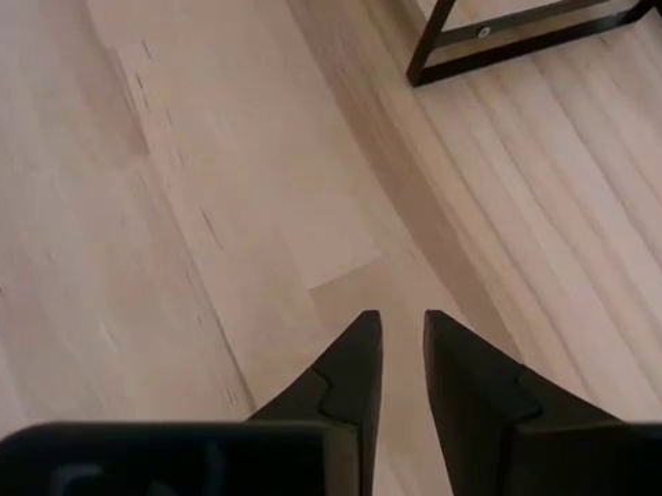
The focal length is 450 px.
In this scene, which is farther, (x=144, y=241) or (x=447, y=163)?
(x=447, y=163)

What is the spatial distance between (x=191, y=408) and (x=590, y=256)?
0.801 ft

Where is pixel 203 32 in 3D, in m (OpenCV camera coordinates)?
(-0.077, -0.132, 0.280)

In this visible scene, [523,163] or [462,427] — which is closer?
[462,427]

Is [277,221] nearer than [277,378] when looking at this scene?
No

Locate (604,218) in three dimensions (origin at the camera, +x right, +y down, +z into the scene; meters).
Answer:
(0.178, -0.019, 0.275)

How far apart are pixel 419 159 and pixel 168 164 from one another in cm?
14.5

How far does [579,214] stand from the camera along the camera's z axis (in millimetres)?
273

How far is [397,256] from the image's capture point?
0.252 metres

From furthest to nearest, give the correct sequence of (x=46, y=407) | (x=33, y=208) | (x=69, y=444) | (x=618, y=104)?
(x=618, y=104)
(x=33, y=208)
(x=46, y=407)
(x=69, y=444)

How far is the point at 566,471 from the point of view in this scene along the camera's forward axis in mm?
45

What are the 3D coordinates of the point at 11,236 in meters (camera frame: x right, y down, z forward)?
(-0.157, -0.006, 0.233)

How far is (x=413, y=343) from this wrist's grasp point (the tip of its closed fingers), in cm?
13.7

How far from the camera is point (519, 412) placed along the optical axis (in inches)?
2.32

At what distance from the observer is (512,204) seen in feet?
0.885

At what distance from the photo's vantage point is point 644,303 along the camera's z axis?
26.0 centimetres

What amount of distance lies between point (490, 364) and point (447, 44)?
232mm

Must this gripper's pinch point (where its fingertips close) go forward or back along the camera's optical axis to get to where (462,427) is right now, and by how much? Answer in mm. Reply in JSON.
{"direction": "back", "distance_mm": 32}

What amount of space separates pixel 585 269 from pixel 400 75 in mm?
170

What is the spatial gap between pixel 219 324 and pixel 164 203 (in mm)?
72

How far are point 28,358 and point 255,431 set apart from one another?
23.0cm

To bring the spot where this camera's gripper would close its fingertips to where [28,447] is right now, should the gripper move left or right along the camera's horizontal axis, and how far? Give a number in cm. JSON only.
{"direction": "left", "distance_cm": 4.3}

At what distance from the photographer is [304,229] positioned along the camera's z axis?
0.251m

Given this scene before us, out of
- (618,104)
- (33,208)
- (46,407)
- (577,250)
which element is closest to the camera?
(46,407)

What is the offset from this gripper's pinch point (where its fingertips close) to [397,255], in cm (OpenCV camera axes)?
(1.9, -1.5, 14.4)

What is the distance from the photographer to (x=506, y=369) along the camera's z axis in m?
0.072

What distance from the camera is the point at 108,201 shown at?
24.4cm
